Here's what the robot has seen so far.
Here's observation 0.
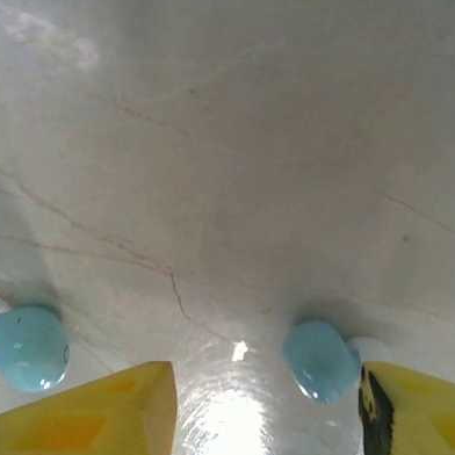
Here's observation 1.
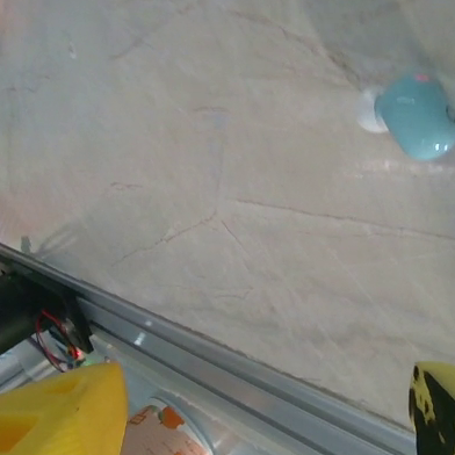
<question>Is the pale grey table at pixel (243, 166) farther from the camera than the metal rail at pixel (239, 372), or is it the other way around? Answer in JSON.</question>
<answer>{"answer": "metal rail"}</answer>
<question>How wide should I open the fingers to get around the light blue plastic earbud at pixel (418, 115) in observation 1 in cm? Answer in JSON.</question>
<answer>{"answer_cm": 2.1}</answer>
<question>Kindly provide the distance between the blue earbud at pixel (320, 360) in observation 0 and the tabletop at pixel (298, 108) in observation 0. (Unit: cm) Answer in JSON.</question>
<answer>{"answer_cm": 5.6}</answer>
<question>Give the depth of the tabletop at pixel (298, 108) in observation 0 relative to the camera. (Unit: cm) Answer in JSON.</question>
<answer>{"answer_cm": 7.2}</answer>
